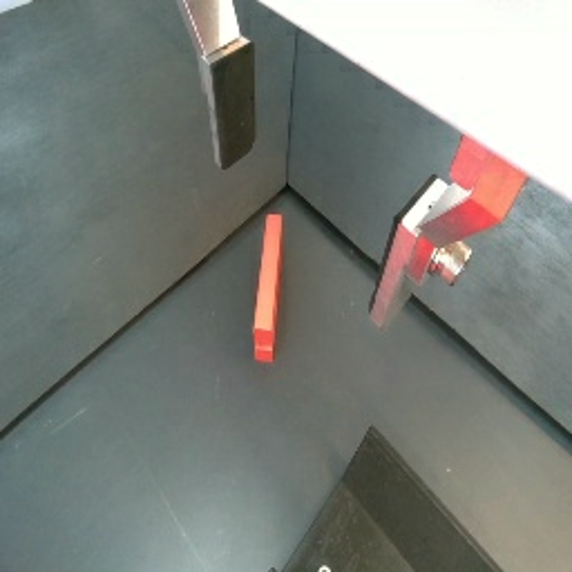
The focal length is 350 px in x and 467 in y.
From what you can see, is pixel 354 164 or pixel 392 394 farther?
pixel 354 164

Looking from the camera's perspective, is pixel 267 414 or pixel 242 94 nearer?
pixel 242 94

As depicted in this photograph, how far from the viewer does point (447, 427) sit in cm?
28.6

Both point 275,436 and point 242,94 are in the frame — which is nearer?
point 242,94

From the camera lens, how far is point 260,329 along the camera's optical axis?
0.283 meters

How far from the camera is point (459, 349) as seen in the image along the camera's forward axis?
31.9 cm

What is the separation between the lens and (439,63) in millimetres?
69

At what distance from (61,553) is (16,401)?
0.100 m

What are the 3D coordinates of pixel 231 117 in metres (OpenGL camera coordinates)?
(-0.022, 0.058, -0.157)

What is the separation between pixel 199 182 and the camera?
353 mm

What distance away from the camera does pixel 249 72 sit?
15.3 cm

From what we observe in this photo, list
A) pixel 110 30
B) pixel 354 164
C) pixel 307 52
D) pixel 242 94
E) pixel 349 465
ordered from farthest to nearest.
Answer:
pixel 307 52, pixel 354 164, pixel 110 30, pixel 349 465, pixel 242 94

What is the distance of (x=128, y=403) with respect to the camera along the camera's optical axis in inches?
11.65

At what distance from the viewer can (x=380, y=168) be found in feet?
1.160

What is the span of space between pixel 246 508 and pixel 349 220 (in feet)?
0.755

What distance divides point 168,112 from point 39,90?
10.4cm

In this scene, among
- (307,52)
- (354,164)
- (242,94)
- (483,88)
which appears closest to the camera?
(483,88)

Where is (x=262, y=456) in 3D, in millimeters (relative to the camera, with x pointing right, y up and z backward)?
(-13, -100, -276)

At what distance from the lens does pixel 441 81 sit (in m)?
0.070

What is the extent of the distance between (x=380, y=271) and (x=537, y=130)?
0.062 meters

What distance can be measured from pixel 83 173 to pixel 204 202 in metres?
0.109

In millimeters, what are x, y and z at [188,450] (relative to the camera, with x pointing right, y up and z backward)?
(-72, -97, -278)

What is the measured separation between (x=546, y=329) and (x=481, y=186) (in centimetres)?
26.3
